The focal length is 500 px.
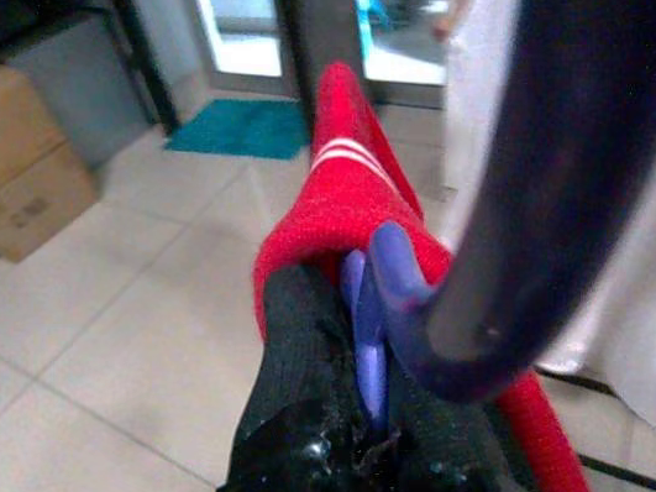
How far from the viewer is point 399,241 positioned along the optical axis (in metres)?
0.072

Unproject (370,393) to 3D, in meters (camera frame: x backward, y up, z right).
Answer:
(-0.066, -0.020, 0.006)

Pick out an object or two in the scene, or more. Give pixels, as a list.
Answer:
- hanger (374, 305)

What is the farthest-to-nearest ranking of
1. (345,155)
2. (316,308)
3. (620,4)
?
(345,155), (316,308), (620,4)

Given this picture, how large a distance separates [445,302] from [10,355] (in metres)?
1.274

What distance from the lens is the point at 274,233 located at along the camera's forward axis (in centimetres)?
9.5

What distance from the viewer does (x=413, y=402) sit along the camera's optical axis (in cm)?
6.3

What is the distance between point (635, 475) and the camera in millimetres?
745

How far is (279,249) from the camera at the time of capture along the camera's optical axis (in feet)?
0.298

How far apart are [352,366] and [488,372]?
18 mm

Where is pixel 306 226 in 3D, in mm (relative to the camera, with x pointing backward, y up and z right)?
(-88, 3, -4)

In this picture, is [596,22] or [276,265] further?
[276,265]

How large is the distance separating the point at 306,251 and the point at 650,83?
0.055 metres

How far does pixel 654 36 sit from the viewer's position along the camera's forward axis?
0.151 feet

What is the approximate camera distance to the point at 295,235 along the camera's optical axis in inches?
3.48

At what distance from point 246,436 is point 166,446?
36.59 inches

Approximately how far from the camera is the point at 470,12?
0.491 meters

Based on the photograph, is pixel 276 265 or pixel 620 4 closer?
pixel 620 4
